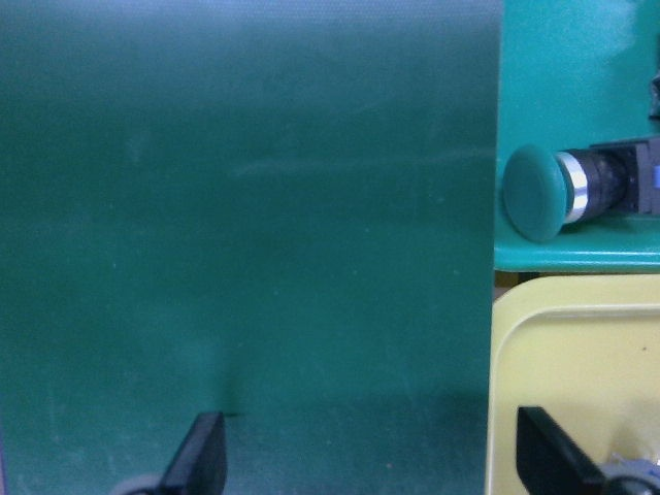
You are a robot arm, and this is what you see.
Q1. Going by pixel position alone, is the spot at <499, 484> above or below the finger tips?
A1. below

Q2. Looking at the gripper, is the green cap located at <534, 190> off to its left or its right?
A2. right

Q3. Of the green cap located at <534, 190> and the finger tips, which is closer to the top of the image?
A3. the green cap located at <534, 190>

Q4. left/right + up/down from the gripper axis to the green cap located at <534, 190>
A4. right: 66mm, up: 77mm

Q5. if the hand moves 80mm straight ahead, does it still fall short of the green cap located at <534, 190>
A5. no

